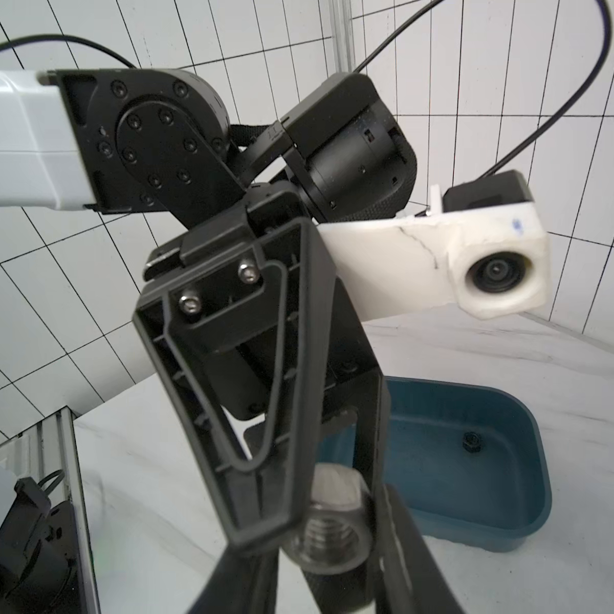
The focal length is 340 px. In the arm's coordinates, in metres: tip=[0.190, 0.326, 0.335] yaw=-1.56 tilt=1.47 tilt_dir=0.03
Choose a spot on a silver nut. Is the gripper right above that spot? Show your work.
Silver nut: pixel (331, 542)
Going straight down, the gripper lands at: (328, 503)
Error right in the picture: about 0.000 m
Error up in the picture: about -0.008 m
Picture right, in the arm's axes = (cos(yaw), sin(yaw)) = (cos(-1.56), sin(-1.56)) = (0.011, -1.000)
Picture up, in the arm's axes = (-sin(yaw), cos(yaw)) = (1.000, 0.011)
Move = error right * picture right + error up * picture up = 0.000 * (0.011, -1.000) + (-0.008) * (1.000, 0.011) = (-0.008, 0.000) m
Target = tip + move = (0.190, 0.326) + (-0.008, 0.000) = (0.182, 0.326) m
Length of the move = sqrt((-0.008)^2 + 0.000^2) = 0.008 m
Lined up (within 0.02 m)? 0.008 < 0.02, so yes
